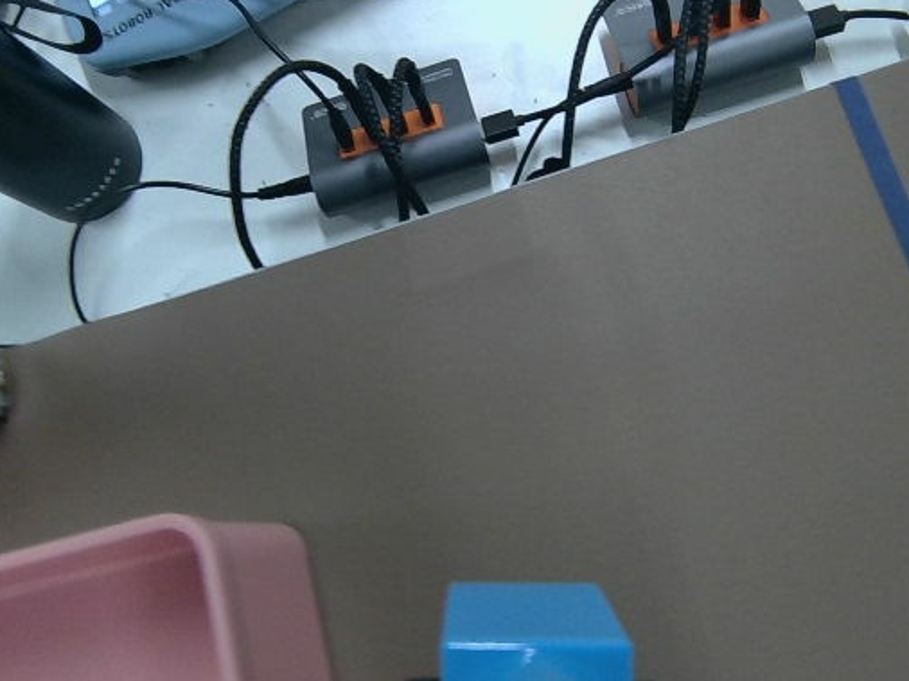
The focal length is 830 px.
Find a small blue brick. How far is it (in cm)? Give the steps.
Pixel: (527, 647)
Edges: (442, 647), (631, 647)
Size in pixels = 631 - 442 = 189 px
Physical size: about 3.4 cm
Distance = focal length * physical size / size in pixels = 830 * 3.4 / 189 = 14.9 cm
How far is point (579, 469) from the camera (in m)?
0.319
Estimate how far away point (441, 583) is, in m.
0.317
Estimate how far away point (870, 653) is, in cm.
29.1
